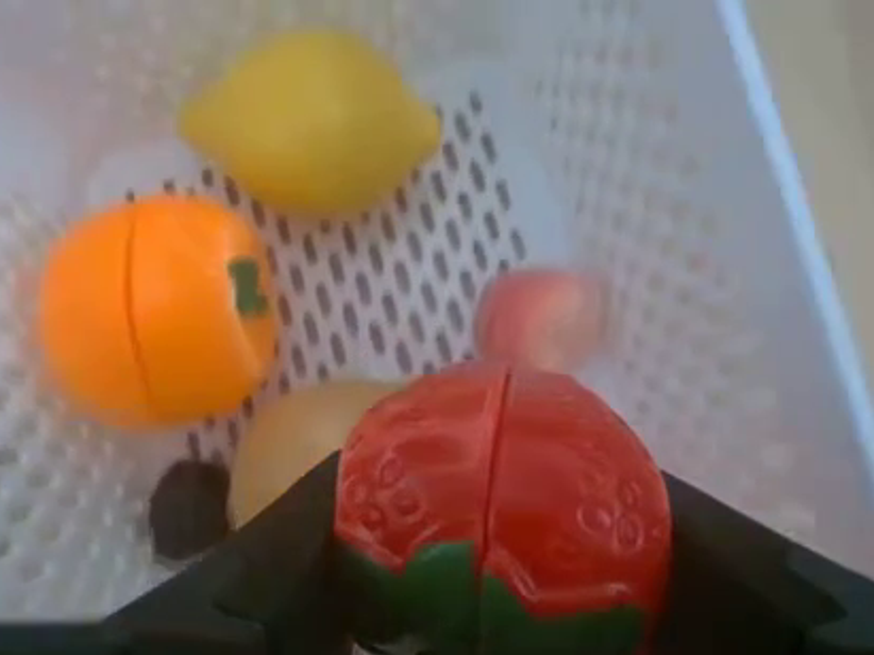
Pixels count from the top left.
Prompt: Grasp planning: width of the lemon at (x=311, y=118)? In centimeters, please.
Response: Around 4.3 cm

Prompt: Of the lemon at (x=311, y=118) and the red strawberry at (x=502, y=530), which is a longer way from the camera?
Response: The lemon

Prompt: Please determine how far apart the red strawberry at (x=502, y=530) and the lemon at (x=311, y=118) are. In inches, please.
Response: Around 4.3 in

